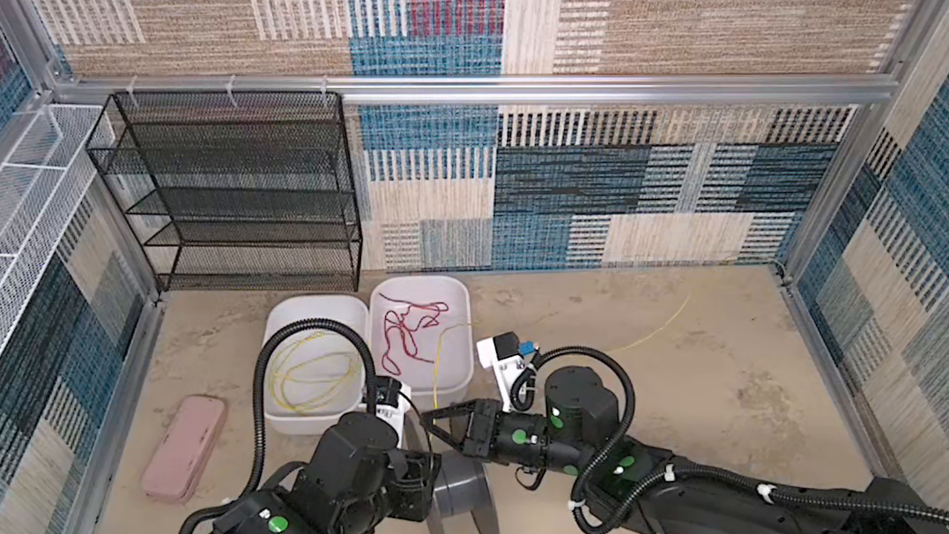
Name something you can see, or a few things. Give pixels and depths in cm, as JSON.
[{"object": "pink eraser block", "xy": [176, 466], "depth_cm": 95.5}]
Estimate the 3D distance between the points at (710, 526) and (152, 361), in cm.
91.1
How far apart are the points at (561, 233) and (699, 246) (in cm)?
26.6
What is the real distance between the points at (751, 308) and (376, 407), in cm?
81.4
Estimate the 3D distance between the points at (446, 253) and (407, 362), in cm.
25.8
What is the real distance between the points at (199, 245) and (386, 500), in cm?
72.8
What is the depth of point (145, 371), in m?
1.116
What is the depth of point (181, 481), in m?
0.940
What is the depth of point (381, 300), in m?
1.119
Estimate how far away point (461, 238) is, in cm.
122.2
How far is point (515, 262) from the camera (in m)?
1.274
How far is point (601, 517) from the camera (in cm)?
66.0
